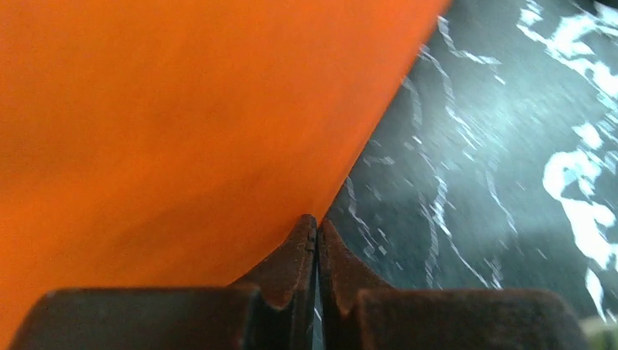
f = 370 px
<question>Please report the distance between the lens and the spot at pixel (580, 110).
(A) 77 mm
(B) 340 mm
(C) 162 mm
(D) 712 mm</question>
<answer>C</answer>
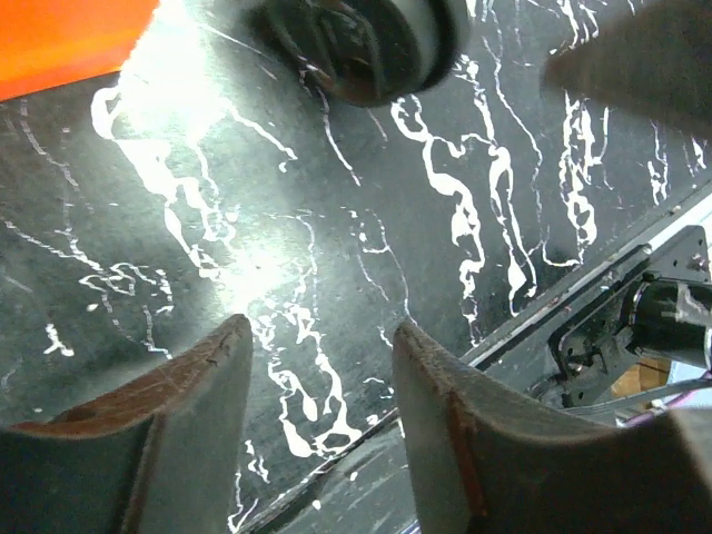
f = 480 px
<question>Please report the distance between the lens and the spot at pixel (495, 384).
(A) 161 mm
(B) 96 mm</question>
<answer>B</answer>
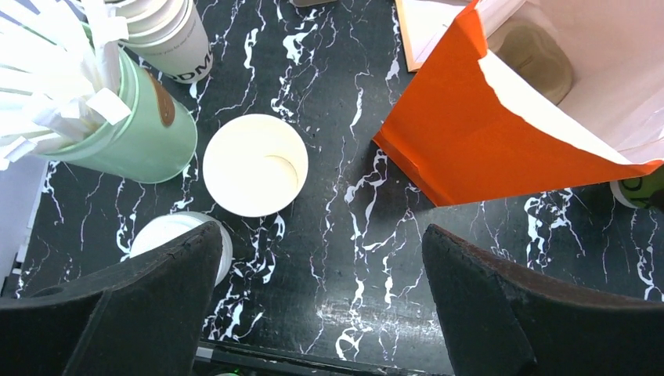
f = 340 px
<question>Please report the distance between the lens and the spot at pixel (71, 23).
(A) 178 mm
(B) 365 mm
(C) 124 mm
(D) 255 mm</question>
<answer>A</answer>
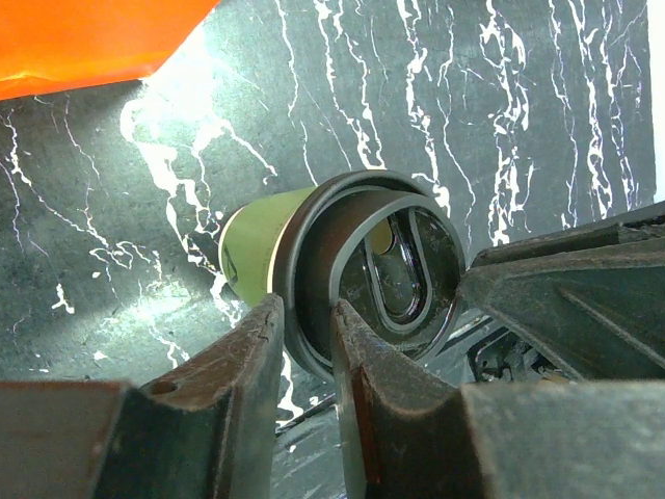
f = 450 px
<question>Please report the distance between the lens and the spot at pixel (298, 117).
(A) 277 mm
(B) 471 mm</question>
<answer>A</answer>
